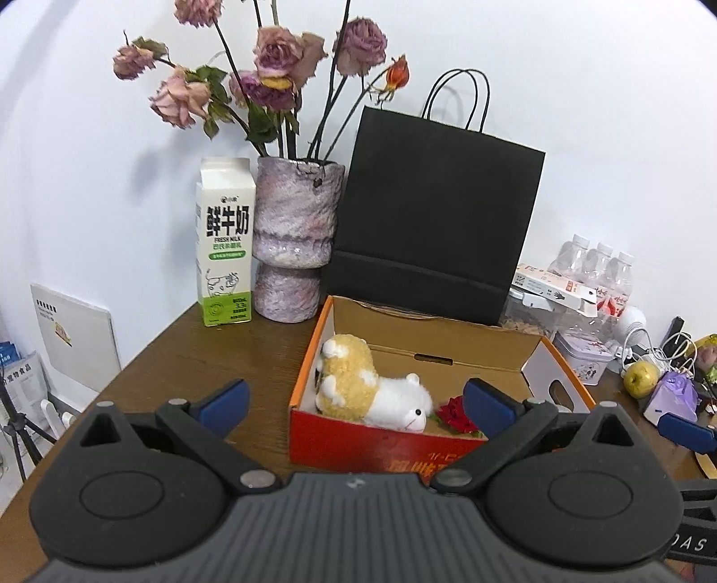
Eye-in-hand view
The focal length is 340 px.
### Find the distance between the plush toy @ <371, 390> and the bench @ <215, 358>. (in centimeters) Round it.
Roughly 21cm.

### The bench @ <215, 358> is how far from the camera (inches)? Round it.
Roughly 15in.

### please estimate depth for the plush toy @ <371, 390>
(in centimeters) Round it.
Roughly 31cm.

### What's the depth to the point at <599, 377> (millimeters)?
Roughly 460mm.

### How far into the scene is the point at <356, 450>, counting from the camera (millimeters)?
Roughly 255mm.

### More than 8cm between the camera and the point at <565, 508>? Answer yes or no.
No.

